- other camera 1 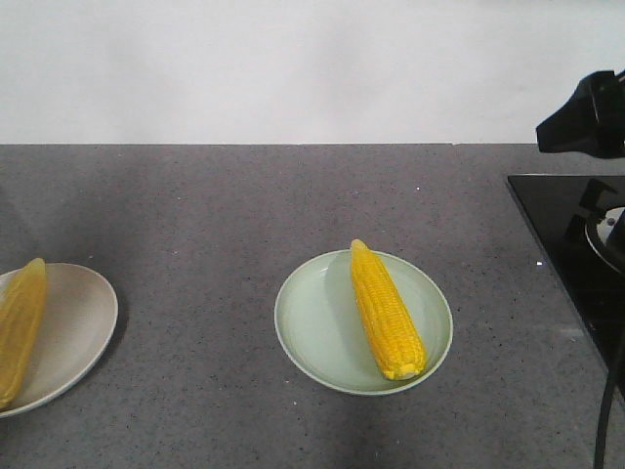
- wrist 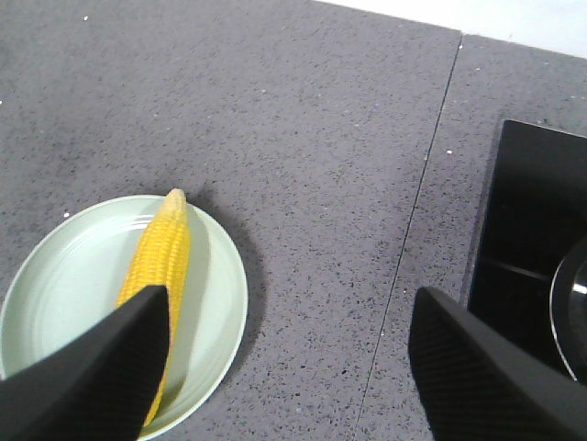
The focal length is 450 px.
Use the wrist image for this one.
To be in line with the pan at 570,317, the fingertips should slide 213 millimetres to the right.
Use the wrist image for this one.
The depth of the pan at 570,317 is 352 millimetres.
